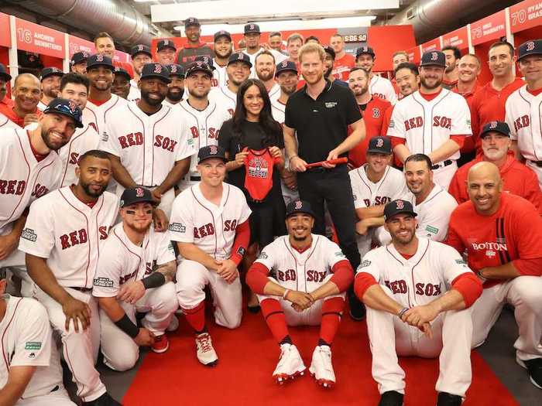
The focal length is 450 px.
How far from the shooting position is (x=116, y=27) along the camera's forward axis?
43.7 feet

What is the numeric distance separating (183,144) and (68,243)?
1.49m

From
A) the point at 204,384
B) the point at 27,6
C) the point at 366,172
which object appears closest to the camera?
the point at 204,384

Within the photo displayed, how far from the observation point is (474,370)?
131 inches

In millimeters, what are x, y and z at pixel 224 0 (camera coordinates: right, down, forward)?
(-1387, -6006, 13336)

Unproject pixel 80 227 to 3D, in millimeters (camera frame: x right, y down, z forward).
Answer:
(-1451, 188, 3424)

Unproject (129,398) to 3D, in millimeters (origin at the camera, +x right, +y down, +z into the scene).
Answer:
(-983, 1363, 3135)

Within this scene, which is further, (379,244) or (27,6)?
(27,6)

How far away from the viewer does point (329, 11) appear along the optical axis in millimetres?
13305

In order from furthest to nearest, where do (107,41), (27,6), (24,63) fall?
(27,6) > (24,63) > (107,41)

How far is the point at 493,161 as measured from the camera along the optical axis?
4109 millimetres

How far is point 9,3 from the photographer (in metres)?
9.98

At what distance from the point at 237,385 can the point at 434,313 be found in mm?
1474

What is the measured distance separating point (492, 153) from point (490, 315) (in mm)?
1479

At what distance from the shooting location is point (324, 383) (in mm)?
3111

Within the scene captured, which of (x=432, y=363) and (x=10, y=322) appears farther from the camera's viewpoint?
(x=432, y=363)

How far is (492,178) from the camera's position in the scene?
11.0ft

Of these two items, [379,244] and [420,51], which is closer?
[379,244]

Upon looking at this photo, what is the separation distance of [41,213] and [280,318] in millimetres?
1960

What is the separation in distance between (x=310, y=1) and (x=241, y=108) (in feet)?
34.7

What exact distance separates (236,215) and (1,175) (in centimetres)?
189

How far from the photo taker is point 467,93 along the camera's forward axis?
5434mm

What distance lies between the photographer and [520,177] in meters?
4.00
